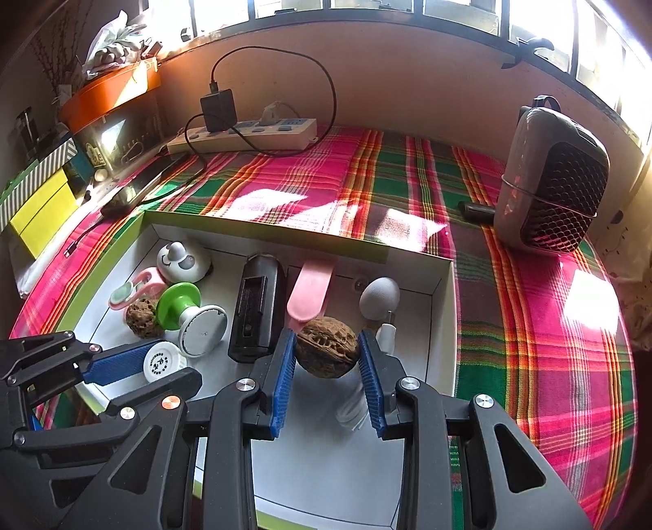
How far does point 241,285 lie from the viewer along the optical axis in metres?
0.135

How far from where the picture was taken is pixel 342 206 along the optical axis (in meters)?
0.217

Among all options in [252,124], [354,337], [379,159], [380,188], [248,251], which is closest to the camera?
[354,337]

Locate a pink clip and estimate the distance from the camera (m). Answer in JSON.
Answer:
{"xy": [312, 290], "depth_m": 0.131}

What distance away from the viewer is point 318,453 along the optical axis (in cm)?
9.9

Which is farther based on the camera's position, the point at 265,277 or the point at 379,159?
the point at 379,159

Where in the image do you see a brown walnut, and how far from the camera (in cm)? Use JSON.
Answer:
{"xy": [326, 347], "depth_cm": 10.5}

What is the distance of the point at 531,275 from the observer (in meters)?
0.164

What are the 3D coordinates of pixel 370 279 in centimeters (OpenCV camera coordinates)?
(2.9, 0.4, 15.6)

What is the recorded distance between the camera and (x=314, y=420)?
0.110 metres

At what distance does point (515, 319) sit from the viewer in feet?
0.457

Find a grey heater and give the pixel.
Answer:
(554, 184)

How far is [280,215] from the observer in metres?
0.209

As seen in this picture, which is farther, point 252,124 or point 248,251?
point 252,124

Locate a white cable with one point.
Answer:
[355, 408]

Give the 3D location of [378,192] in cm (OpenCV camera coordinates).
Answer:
(5.3, -7.9, 23.4)

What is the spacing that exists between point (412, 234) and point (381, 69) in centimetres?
29.4

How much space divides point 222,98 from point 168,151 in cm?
16.5

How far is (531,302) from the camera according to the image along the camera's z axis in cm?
14.7

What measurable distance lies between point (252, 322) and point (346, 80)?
38.7cm

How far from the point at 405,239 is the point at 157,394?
191mm
